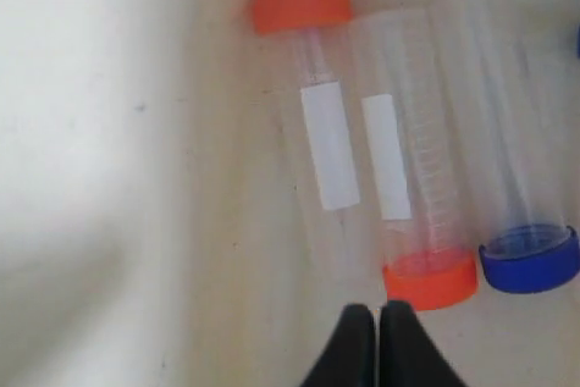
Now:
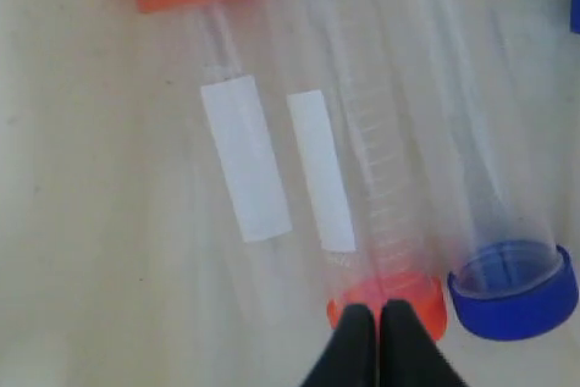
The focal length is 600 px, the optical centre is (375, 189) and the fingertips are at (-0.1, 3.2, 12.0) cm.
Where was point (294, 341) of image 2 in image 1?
[353, 296]
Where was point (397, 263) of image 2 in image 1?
[440, 233]
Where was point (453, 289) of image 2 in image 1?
[482, 254]
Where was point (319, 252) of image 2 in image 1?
[379, 221]
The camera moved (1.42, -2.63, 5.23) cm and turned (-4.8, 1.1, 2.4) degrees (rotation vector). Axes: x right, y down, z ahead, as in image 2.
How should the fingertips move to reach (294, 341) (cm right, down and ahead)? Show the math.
Match in image 1: (353, 296)
Lens distortion: small
Corrected for the turn = (353, 296) rotated by (4.8, -1.1, -2.4) degrees = (345, 246)
Shift in y = 246 - 341 = -95 px
Pixels from centre = 246 - 189 = 57 px
Depth = (focal length · move down - pixels from centre · move ahead) / shift = (600 · (-2.63) - 57 · 5.23) / (-95) = (-1578 - 298.11) / (-95) = -1876.11 / (-95) = 19.7 cm
Right of the camera = (x - centre x) · depth / focal length = (294 - 375) · 19.7 / 600 = -2.7 cm
Down from the camera = (y - centre y) · depth / focal length = (341 - 189) · 19.7 / 600 = 5.0 cm
Offset = (right, down, depth) - fingertips = (-2.7, 5.0, 19.7) - (-0.1, 3.2, 12.0) = (-2.6, 1.8, 7.7) cm
Would the fingertips close on that exact spot? no
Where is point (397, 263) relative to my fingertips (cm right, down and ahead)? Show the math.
Match in image 1: (440, 233)
Lens distortion: small
Corrected for the turn = (440, 233) rotated by (4.8, -1.1, -2.4) degrees = (429, 180)
Shift in y = 180 - 263 = -83 px
Pixels from centre = 180 - 189 = -9 px
Depth = (focal length · move down - pixels from centre · move ahead) / shift = (600 · (-2.63) - (-9) · 5.23) / (-83) = (-1578 - (-47.07)) / (-83) = -1530.93 / (-83) = 18.4 cm
Right of the camera = (x - centre x) · depth / focal length = (397 - 375) · 18.4 / 600 = 0.7 cm
Down from the camera = (y - centre y) · depth / focal length = (263 - 189) · 18.4 / 600 = 2.3 cm
Offset = (right, down, depth) - fingertips = (0.7, 2.3, 18.4) - (-0.1, 3.2, 12.0) = (0.8, -0.9, 6.4) cm
Would the fingertips close on that exact spot? no
